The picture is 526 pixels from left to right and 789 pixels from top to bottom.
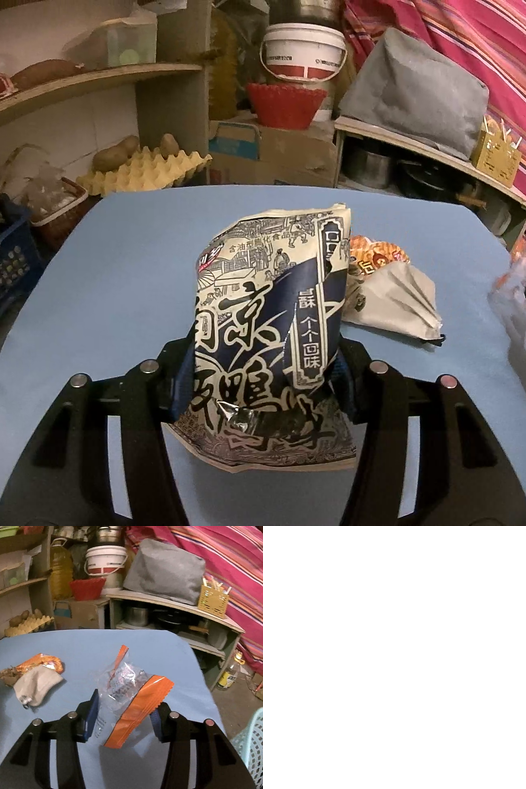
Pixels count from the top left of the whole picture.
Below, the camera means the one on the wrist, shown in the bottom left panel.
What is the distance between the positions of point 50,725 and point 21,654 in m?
0.32

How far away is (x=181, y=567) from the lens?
0.48m

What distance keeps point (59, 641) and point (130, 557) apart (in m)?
0.85

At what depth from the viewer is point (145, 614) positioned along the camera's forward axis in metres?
0.73

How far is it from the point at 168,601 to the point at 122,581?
423mm

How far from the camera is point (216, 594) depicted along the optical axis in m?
0.45

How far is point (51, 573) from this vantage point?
468 millimetres

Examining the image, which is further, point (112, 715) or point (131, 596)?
point (131, 596)

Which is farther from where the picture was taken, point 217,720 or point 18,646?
point 18,646

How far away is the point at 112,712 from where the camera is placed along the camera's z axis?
0.09 meters

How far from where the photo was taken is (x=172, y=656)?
28.6 centimetres

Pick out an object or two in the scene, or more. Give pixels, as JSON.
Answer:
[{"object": "brown crumpled scrap", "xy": [8, 676]}]

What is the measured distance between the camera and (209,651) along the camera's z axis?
24.60 inches

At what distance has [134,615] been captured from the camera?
733mm

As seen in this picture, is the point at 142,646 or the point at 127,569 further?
the point at 127,569

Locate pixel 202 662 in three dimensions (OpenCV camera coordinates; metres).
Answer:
(0.567, 0.039, 0.879)

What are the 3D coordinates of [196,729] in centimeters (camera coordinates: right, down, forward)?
(4.5, 4.7, 6.5)

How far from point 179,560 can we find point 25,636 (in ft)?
2.55
